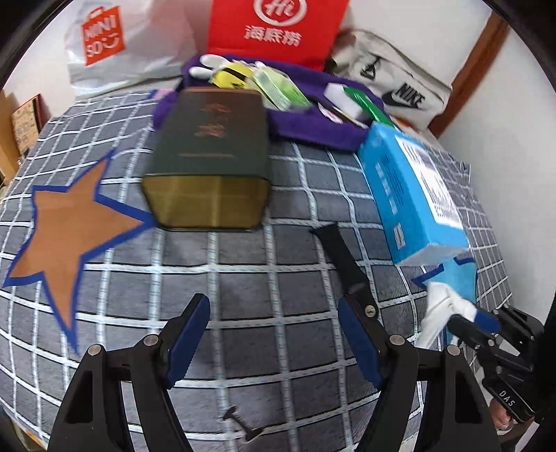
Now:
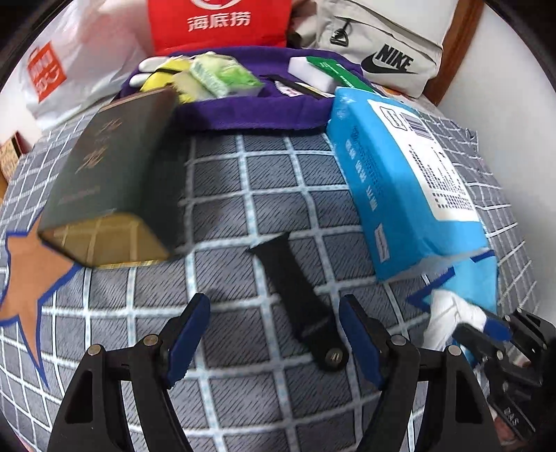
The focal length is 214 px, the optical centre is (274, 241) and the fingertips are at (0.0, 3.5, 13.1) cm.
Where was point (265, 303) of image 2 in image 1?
[324, 268]
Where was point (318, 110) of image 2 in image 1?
[357, 136]
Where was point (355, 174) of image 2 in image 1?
[381, 188]
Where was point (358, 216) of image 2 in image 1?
[380, 218]
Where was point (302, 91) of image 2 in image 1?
[339, 116]
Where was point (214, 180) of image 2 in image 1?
[281, 175]
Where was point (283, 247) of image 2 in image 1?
[336, 231]
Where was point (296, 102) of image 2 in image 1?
[343, 128]
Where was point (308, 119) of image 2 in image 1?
[348, 143]
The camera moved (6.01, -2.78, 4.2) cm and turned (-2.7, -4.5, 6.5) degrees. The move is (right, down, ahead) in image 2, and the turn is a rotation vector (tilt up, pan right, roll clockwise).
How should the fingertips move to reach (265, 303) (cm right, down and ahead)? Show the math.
In image 1: (324, 268)
Lens distortion: small
With the camera's turn undone = (324, 268) rotated by (2.7, 4.5, -6.5) degrees = (344, 251)
Shift in x = 344 − 265 = 79 px
Pixels from centre = 344 − 274 = 70 px
Depth = (focal length × move right − pixels from centre × move ahead) / shift = (214 × 6.01 − 70 × 4.2) / 79 = (1286.14 − 294) / 79 = 992.14 / 79 = 12.6 cm
Right of the camera ≈ -0.5 cm
Down from the camera ≈ 3.8 cm
From the fingertips = (right, down, depth) − fingertips = (-0.5, 3.8, 12.6) − (0.0, 3.5, 13.1) = (-0.5, 0.3, -0.5) cm
Would the fingertips close on that exact spot? yes
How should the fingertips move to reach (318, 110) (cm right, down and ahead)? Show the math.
In image 1: (357, 136)
Lens distortion: too large to triangulate
Depth ≈ 16.3 cm
Right of the camera ≈ 3.9 cm
Down from the camera ≈ -11.8 cm
From the fingertips = (right, down, depth) − fingertips = (3.9, -11.8, 16.3) − (0.0, 3.5, 13.1) = (3.9, -15.3, 3.2) cm
Would the fingertips close on that exact spot? no
